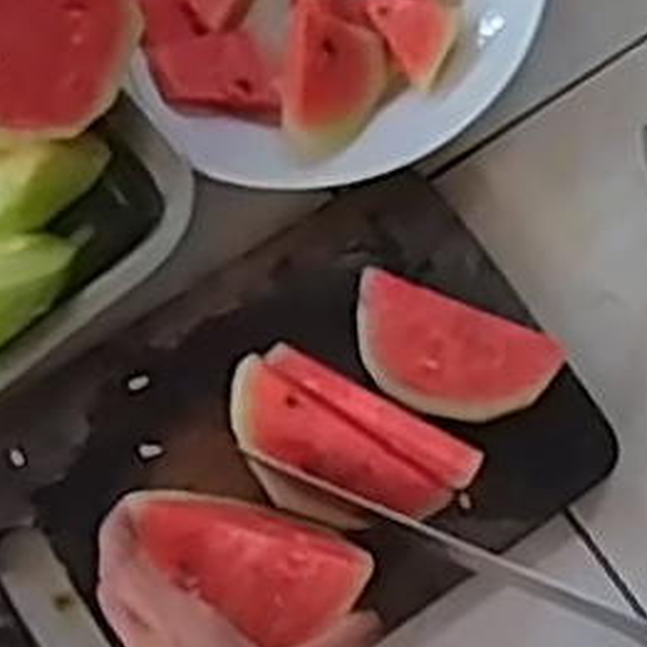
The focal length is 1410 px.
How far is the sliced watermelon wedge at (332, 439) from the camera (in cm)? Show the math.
Endpoints: (238, 362), (445, 507)
Real span ≈ 10.3 cm
Span in pixels = √((445 - 238)² + (507 - 362)²) = 253 px
Depth = focal length · real span / span in pixels = 1410 · 10.3 / 253 = 57.4 cm
